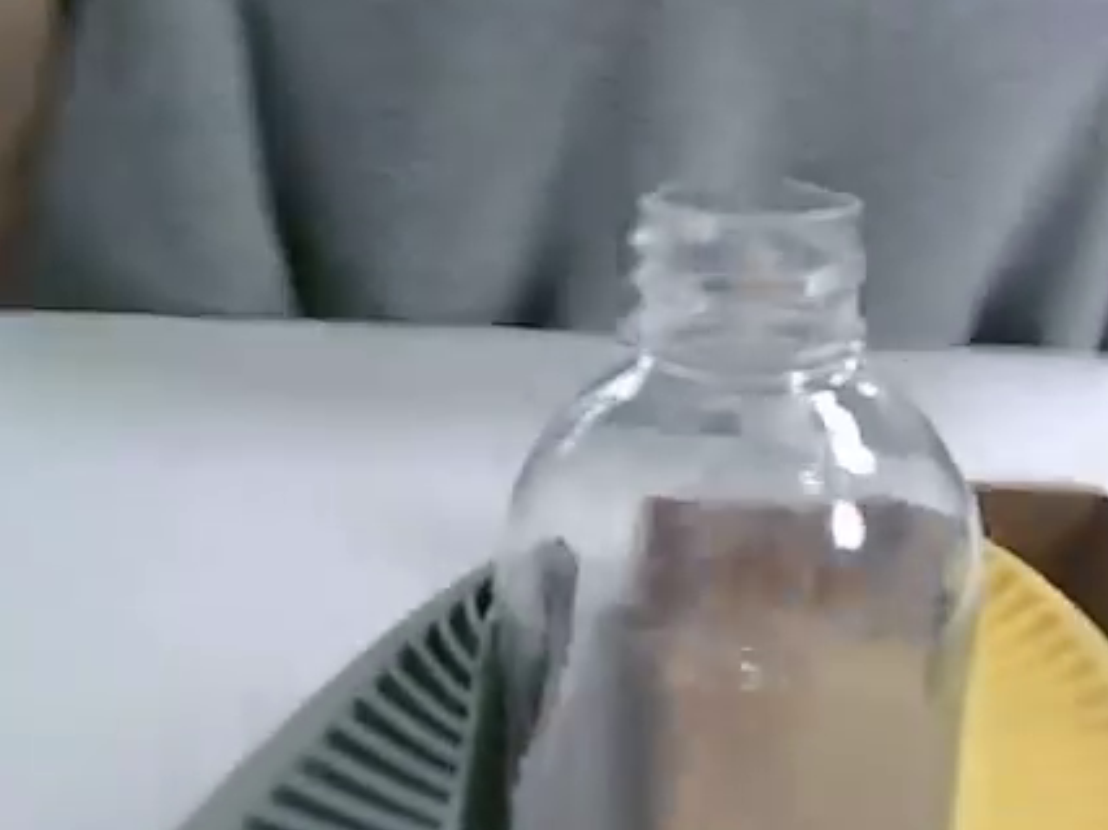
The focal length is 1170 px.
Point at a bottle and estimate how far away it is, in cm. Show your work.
Pixel: (737, 571)
Edge pixels: (500, 562), (976, 562)
Span in pixels = 976 - 500 = 476 px
True span: about 4.1 cm
Distance = focal length * true span / span in pixels = 1170 * 4.1 / 476 = 10.1 cm
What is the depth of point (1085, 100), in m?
0.510
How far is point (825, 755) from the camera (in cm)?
9.3
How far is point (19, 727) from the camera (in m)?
0.328
